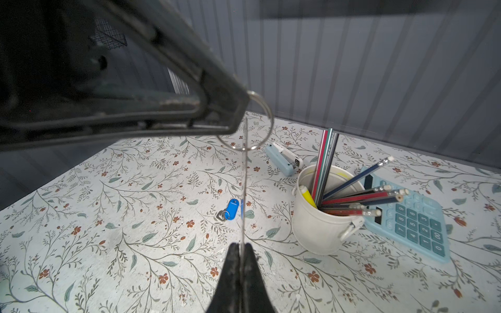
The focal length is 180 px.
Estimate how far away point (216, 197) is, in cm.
41.0
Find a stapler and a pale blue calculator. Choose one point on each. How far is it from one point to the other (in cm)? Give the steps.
Stapler: at (282, 157), depth ≈ 44.4 cm
Pale blue calculator: at (411, 222), depth ≈ 30.6 cm
Difference across the image ≈ 21.8 cm
Depth difference = 44.4 - 30.6 = 13.8 cm
Distance = sqrt(difference across the image^2 + depth difference^2) = sqrt(21.8^2 + 13.8^2) = 25.8 cm
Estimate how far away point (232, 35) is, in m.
0.591
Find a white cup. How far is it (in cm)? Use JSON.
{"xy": [322, 230], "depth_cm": 25.8}
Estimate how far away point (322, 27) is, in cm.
44.4
